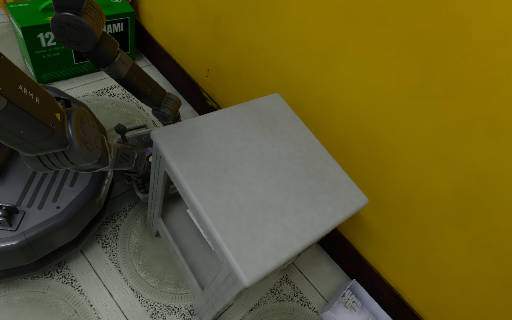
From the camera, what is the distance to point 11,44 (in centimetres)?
128.2

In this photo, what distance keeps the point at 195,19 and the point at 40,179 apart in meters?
0.711

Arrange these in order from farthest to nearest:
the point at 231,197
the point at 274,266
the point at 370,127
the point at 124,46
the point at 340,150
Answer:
the point at 124,46
the point at 340,150
the point at 370,127
the point at 231,197
the point at 274,266

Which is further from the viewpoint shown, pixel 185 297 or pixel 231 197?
pixel 185 297

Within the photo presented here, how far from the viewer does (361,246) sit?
104.4cm

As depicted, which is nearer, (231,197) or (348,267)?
(231,197)

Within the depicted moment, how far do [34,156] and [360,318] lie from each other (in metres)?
1.044

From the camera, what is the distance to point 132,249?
979 millimetres

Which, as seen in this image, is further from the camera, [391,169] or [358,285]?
[358,285]

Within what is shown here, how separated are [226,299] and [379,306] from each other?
24.16 inches

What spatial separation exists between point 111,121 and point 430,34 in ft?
3.511

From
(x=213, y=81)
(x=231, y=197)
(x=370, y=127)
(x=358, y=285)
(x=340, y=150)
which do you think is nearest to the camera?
(x=231, y=197)

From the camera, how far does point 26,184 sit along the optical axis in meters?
0.751

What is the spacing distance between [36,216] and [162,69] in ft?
2.863

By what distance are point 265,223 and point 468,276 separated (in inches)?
22.93

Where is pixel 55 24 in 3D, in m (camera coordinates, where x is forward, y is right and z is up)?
(0.686, -0.428, 0.289)

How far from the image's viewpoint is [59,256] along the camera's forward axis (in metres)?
0.828

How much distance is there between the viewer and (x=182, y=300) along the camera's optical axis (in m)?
0.941

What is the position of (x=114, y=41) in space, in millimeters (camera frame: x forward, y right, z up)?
(793, -349, 292)

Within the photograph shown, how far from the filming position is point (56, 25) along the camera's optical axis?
0.688 metres

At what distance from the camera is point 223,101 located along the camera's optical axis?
1219 millimetres

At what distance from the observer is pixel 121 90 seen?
4.320 feet

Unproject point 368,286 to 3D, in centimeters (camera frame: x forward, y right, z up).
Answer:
(109.3, 38.3, -43.0)
